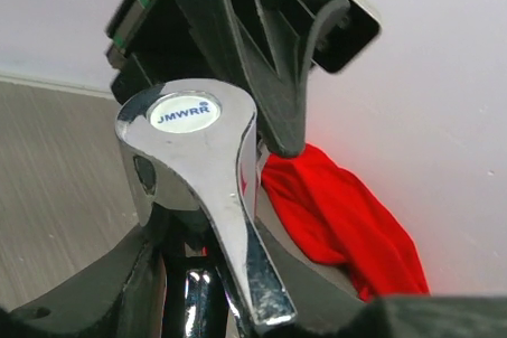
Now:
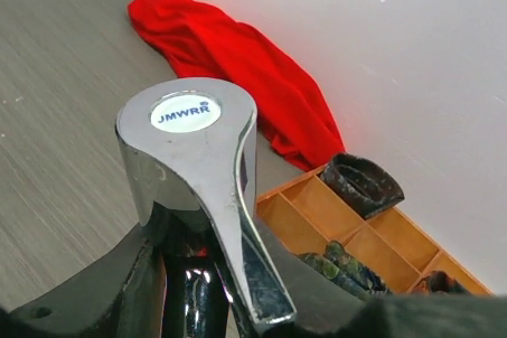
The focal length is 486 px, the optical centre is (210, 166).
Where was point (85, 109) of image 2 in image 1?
hidden
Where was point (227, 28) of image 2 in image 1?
[329, 172]
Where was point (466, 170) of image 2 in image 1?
out of view
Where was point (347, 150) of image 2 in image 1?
hidden
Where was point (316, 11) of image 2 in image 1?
[419, 171]
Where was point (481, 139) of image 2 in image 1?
out of view
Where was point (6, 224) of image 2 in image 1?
out of view
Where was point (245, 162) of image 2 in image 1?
moved
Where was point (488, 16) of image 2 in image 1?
out of view
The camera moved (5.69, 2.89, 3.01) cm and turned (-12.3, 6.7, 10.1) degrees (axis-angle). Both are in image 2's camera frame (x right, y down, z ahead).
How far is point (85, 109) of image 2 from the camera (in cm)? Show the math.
Same point in image 1: hidden, so can't triangulate
Depth by eye ≈ 56.9 cm
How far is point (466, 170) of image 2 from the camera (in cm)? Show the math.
Same point in image 1: out of view, so can't triangulate
Depth by eye ≈ 63.1 cm
